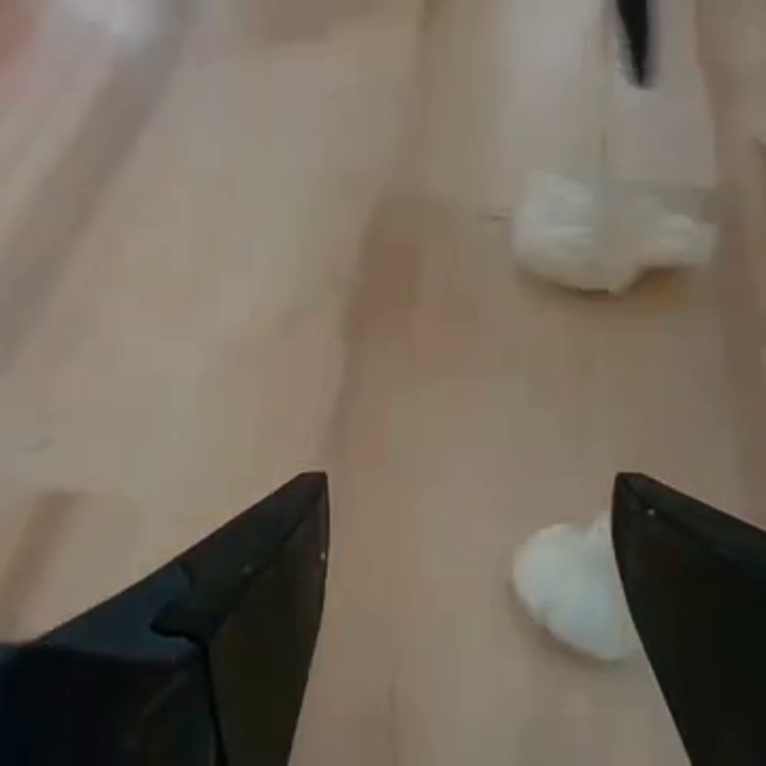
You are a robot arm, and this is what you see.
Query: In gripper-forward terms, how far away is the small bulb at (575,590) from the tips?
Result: 6.5 centimetres
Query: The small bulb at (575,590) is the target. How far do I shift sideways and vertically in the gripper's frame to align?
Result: right by 3.4 centimetres and down by 6.3 centimetres
